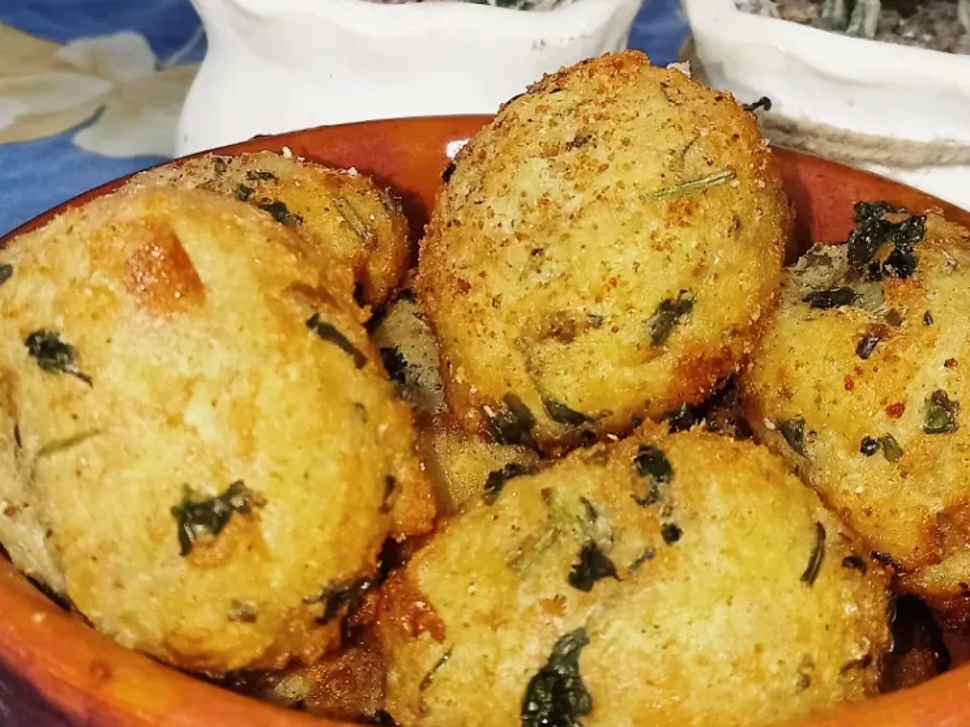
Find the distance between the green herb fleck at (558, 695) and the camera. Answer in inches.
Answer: Somewhere near 9.6 inches.
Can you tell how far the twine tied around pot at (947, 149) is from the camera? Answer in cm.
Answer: I'd estimate 36.2 centimetres.
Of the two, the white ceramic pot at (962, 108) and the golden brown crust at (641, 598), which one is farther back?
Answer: I think the white ceramic pot.
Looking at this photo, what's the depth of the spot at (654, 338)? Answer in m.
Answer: About 0.267 metres from the camera.
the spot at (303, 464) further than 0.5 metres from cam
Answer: no
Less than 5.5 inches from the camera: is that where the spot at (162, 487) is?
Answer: no
